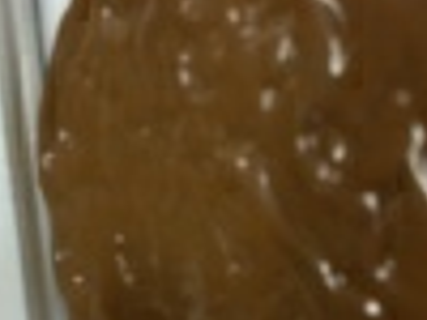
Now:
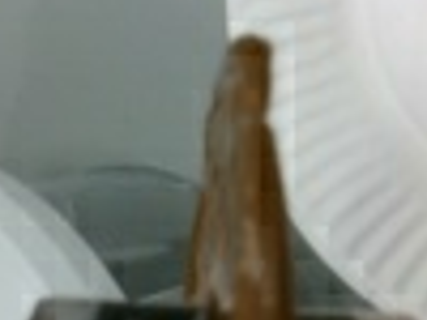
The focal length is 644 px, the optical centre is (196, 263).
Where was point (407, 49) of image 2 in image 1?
out of view
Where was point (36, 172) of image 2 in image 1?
out of view
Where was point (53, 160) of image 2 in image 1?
out of view
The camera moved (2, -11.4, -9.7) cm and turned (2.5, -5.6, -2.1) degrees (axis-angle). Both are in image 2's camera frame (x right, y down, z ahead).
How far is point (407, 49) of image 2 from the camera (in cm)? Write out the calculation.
In image 1: out of view, so can't triangulate
Depth by eye: about 19.3 cm
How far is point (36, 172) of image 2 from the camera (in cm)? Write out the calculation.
In image 1: out of view, so can't triangulate
Depth by eye: about 32.7 cm
